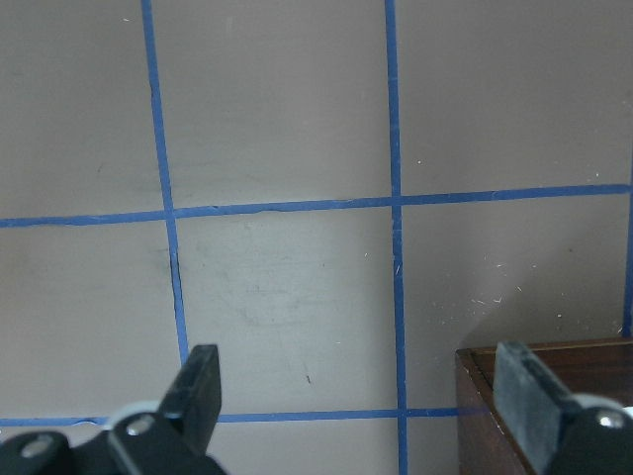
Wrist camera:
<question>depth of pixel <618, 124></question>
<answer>around 45.4 centimeters</answer>
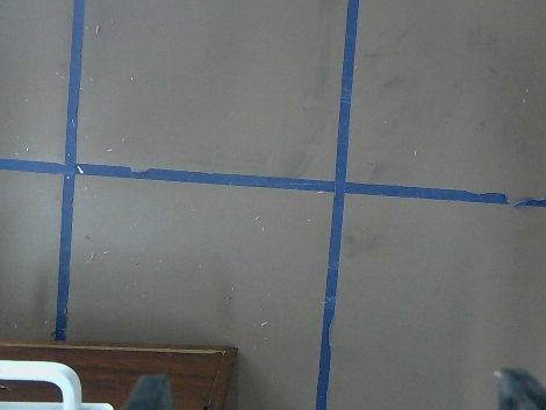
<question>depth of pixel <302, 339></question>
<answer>around 50.0 centimeters</answer>
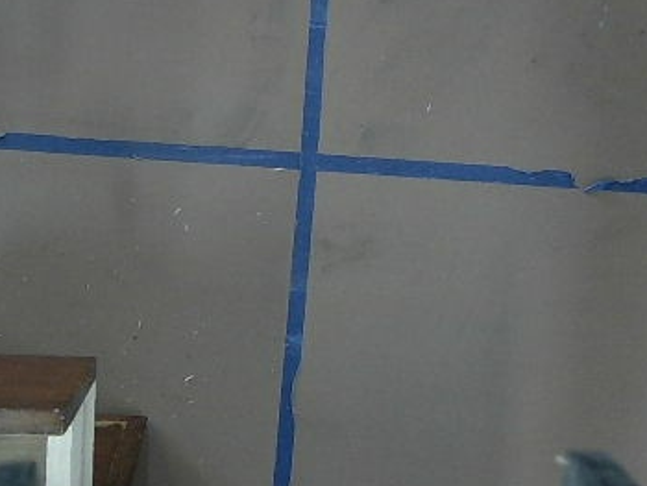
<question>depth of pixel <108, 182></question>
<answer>around 47.9 centimeters</answer>
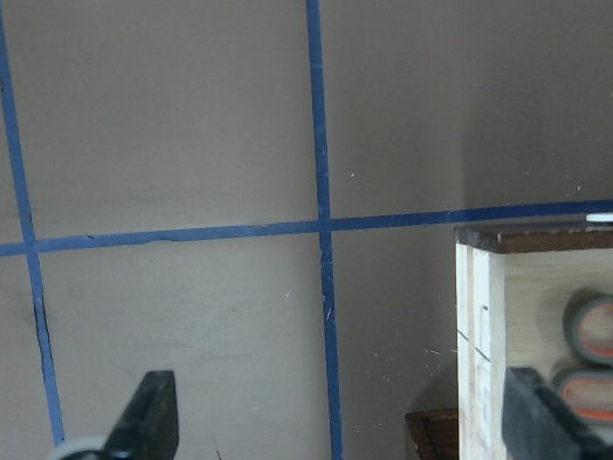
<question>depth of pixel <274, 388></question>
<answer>around 45.9 centimeters</answer>
